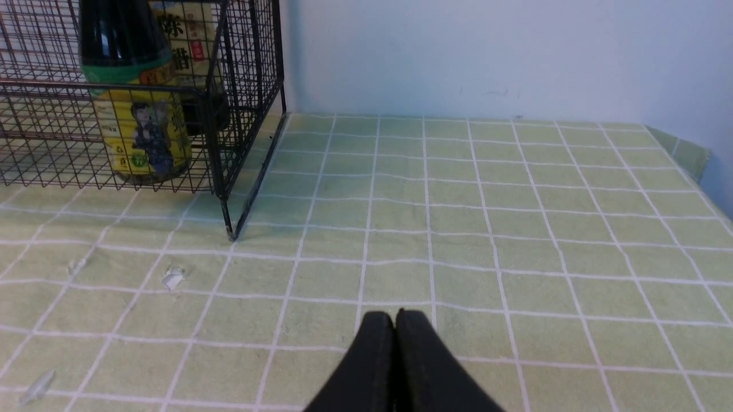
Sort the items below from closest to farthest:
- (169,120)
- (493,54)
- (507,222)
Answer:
(169,120), (507,222), (493,54)

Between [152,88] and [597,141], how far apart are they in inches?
17.16

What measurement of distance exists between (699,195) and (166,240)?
0.456 m

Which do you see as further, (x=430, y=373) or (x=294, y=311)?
(x=294, y=311)

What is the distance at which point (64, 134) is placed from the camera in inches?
20.09

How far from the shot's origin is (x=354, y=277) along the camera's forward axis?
0.364 m

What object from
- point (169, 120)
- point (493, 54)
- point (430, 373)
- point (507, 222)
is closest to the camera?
point (430, 373)

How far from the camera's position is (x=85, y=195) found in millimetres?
435

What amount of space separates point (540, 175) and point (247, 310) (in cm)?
29.8

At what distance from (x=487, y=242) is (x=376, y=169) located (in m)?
0.138

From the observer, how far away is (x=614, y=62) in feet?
1.807

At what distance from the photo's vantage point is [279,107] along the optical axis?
57.5cm

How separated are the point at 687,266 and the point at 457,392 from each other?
37.4 centimetres

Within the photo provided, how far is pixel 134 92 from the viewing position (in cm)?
33.7

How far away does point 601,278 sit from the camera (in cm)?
37.1

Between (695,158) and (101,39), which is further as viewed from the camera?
(695,158)

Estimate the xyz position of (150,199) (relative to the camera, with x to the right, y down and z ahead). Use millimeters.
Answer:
(-189, -13, 433)

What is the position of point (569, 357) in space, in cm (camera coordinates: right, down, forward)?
(11.5, 8.6, 31.3)

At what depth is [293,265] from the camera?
1.220ft

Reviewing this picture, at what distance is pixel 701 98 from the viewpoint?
57.2 centimetres

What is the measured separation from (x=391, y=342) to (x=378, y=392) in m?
0.017

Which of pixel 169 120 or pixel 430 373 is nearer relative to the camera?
pixel 430 373

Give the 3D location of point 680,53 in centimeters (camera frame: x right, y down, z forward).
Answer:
(31.4, -16.9, 54.2)
